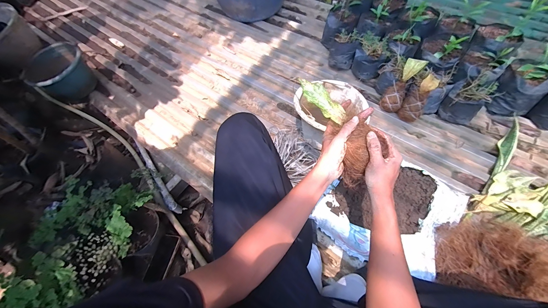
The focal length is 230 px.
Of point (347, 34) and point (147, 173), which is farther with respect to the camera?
point (347, 34)

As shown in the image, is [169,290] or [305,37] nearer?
[169,290]

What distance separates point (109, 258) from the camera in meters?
0.54

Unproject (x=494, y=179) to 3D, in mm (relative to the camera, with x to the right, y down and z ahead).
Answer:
(716, 82, 754)

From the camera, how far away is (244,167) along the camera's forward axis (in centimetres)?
49.5

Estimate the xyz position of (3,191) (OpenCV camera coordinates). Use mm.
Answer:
(-1046, 147, 900)

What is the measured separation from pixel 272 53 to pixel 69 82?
3.024ft

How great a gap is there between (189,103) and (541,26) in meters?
1.68

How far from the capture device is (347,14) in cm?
109.0

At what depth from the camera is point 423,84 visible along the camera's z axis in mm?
832

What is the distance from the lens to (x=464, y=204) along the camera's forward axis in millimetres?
711

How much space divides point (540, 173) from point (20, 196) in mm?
1897

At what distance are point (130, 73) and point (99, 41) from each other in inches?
13.48

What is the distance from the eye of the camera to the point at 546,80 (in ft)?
2.62

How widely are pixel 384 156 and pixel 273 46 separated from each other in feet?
3.27

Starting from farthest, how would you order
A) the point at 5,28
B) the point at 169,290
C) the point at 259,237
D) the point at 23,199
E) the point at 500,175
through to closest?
the point at 5,28
the point at 23,199
the point at 500,175
the point at 259,237
the point at 169,290

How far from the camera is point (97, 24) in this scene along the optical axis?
135.1 cm

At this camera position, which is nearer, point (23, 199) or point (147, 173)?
point (147, 173)

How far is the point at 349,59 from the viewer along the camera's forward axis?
1029 millimetres

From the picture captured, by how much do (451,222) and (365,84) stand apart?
2.113 feet

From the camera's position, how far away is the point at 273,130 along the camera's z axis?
934 mm

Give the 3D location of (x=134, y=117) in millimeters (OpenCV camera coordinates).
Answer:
(-622, -162, 1040)

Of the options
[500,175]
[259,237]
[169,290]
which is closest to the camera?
[169,290]
